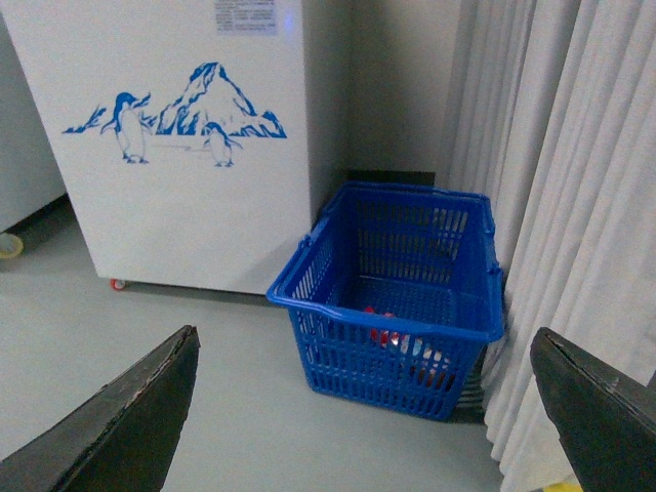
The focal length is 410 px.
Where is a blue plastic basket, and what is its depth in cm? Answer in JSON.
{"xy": [400, 297], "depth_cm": 95.9}
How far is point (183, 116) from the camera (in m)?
0.71
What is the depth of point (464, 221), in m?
0.90
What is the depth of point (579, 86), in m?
0.42
